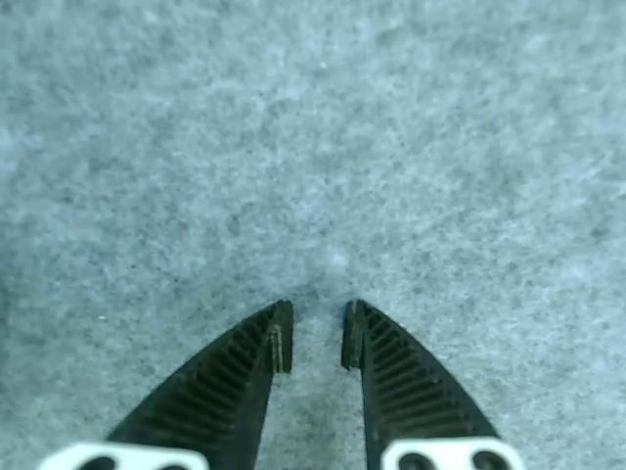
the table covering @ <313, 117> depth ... 10.0 centimetres
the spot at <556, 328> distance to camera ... 12.1 centimetres
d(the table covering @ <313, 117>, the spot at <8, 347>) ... 11.2 centimetres
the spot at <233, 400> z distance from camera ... 8.7 centimetres
